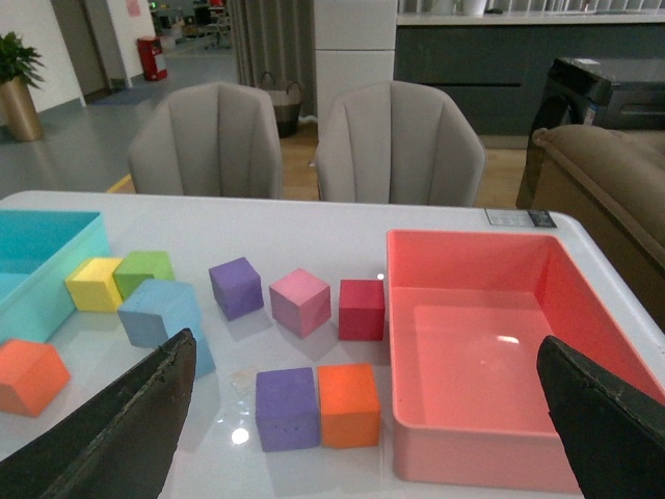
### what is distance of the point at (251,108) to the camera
Roughly 116 centimetres from the viewpoint.

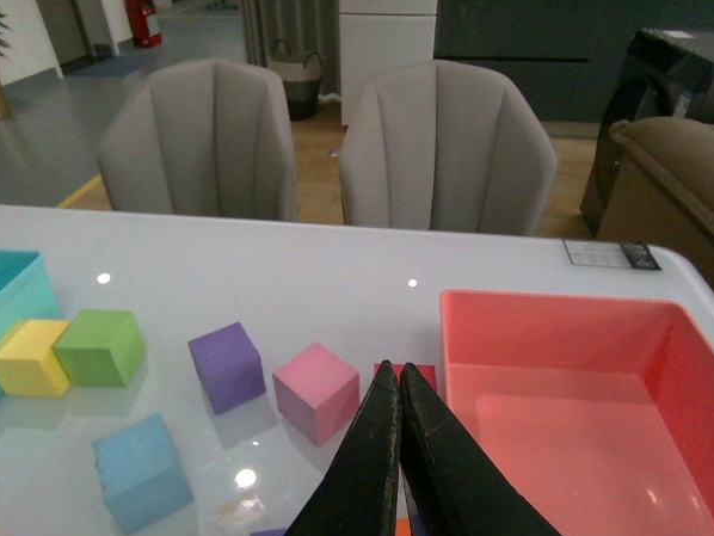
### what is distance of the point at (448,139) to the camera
Roughly 104 centimetres from the viewpoint.

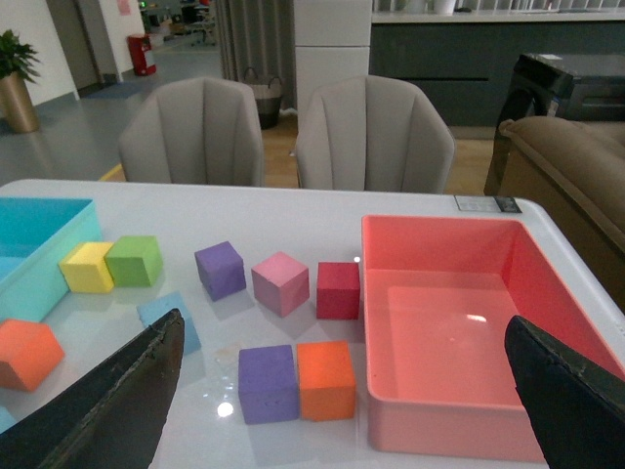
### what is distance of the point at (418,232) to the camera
Roughly 61 centimetres from the viewpoint.

